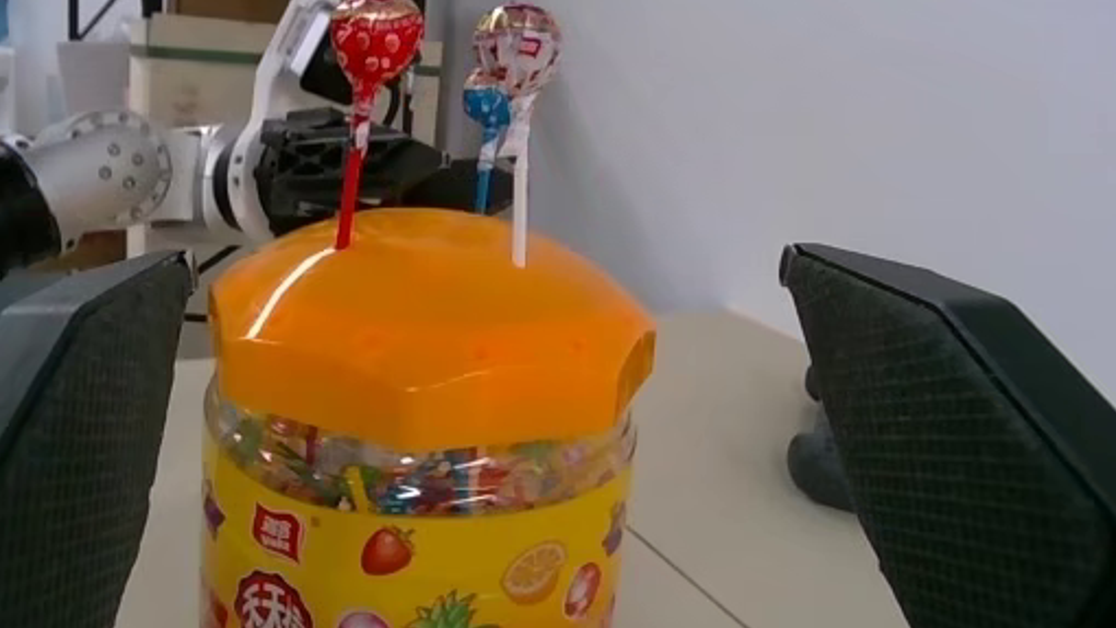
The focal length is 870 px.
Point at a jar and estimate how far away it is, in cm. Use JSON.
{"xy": [416, 451], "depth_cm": 23.7}
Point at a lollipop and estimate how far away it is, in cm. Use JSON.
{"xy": [379, 25], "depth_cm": 27.0}
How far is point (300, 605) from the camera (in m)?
0.251
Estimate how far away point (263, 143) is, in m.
0.405
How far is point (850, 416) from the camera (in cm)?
8.6
